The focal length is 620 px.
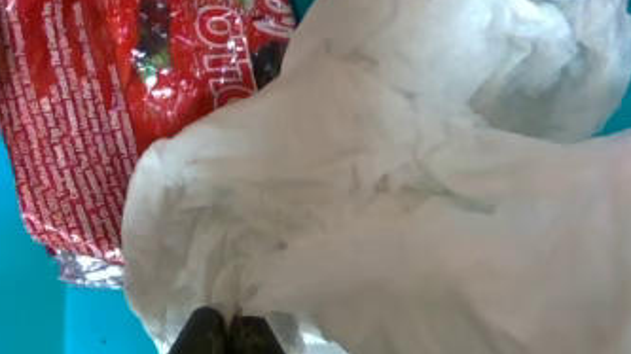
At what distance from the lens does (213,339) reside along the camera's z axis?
3.26 inches

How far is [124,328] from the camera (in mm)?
141

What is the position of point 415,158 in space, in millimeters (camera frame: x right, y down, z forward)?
(15, -3, 98)

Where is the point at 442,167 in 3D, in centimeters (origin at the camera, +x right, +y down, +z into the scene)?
(1.9, -0.2, 9.8)

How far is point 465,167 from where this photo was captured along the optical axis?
3.88 inches

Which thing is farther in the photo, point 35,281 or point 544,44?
point 35,281

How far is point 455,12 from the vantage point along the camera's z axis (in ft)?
0.313

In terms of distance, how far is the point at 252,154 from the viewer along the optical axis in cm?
9.7

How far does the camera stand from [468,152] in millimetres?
99

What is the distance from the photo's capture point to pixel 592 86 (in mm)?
103

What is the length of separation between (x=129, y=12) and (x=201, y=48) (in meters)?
0.014

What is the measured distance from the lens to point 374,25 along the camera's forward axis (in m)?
0.097

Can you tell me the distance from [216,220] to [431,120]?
3.7 cm

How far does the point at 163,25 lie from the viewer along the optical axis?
0.329ft

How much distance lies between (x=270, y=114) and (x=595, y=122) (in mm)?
53

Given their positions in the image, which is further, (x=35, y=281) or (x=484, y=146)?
(x=35, y=281)

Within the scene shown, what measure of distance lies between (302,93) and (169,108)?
2.4cm

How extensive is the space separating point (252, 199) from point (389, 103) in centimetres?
2.6

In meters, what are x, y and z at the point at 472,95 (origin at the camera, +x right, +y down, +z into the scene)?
(0.024, -0.013, 0.100)

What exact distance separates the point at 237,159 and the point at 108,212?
0.98 inches
